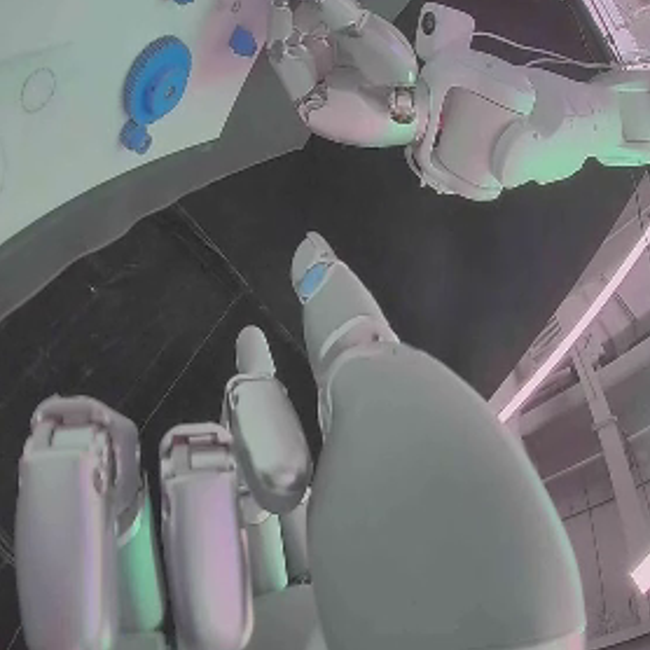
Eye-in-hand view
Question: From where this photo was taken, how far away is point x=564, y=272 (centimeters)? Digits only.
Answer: 109.4

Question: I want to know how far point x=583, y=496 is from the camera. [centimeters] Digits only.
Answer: 194.1

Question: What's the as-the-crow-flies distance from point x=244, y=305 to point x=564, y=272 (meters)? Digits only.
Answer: 1.247

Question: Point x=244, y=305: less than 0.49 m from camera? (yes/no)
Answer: no

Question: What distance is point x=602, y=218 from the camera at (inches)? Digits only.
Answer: 40.8

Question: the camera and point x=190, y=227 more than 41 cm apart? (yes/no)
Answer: yes

